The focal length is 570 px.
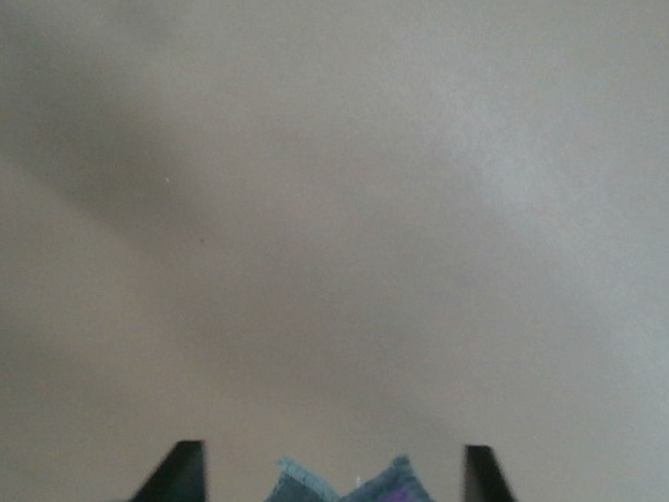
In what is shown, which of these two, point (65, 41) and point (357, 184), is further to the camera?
point (357, 184)

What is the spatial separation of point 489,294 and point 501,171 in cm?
11.5

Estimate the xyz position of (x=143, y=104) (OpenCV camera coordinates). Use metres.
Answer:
(-0.131, -0.100, 0.402)

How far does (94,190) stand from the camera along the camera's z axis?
1.395 ft

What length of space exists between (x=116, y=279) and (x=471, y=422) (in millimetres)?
364

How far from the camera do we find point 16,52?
380 mm

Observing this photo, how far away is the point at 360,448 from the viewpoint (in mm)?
568

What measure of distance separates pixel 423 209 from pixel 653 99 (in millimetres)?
199

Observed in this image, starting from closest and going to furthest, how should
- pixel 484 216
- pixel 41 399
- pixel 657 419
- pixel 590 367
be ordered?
pixel 484 216
pixel 41 399
pixel 590 367
pixel 657 419

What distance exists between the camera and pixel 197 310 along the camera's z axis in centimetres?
47.9

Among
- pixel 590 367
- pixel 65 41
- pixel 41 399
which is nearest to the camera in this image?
pixel 65 41

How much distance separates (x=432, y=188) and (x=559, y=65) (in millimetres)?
130

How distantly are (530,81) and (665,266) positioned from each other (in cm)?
23.0

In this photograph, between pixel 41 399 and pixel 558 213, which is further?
pixel 41 399

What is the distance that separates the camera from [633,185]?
0.464 metres

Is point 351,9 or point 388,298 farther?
point 388,298

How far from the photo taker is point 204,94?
0.402 metres

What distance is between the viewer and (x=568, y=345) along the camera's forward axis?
0.536m

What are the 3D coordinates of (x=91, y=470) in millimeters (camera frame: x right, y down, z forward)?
(-231, 209, 546)

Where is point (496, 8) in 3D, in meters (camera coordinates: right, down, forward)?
(0.113, -0.168, 0.393)

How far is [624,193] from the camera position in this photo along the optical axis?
0.466m

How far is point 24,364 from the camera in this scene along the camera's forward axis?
0.486 m

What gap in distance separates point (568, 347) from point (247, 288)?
0.313 m
